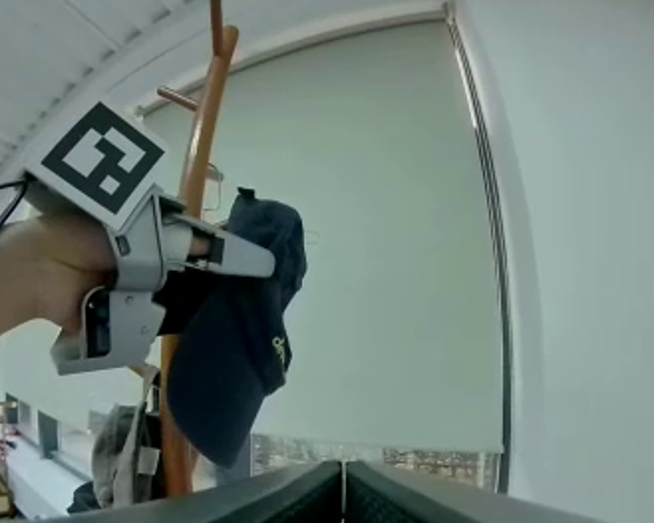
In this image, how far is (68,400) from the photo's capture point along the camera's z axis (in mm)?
1272

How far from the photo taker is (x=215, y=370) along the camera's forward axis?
23.1 cm

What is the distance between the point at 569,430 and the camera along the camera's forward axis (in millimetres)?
424

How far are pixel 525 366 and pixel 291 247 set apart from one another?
63.0 centimetres

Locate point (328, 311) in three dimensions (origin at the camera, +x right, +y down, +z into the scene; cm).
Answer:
(0.6, 14.8, 89.0)

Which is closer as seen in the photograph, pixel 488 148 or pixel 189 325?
pixel 189 325

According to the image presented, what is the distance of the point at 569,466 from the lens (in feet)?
1.310

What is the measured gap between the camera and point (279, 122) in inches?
48.07

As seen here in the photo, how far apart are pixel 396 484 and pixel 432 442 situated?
774 millimetres

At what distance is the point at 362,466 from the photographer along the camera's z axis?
8.7 cm

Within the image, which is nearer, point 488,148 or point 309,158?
point 488,148

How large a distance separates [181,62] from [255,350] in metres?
1.867

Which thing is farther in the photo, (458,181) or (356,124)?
(356,124)

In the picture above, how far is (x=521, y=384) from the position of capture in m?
0.606

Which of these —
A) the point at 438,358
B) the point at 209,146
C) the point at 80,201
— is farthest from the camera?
the point at 438,358

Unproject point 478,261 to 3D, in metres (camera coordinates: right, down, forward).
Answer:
(0.423, -0.010, 0.792)

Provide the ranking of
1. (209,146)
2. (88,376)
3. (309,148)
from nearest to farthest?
(209,146) < (309,148) < (88,376)

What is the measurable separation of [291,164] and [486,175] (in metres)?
0.674

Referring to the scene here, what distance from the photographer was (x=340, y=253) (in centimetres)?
93.7

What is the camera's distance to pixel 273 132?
1212mm

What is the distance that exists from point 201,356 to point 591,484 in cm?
74.1

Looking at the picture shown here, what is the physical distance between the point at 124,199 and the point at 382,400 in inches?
30.72

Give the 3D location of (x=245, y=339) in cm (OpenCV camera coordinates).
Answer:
(-7.0, 6.4, 24.4)
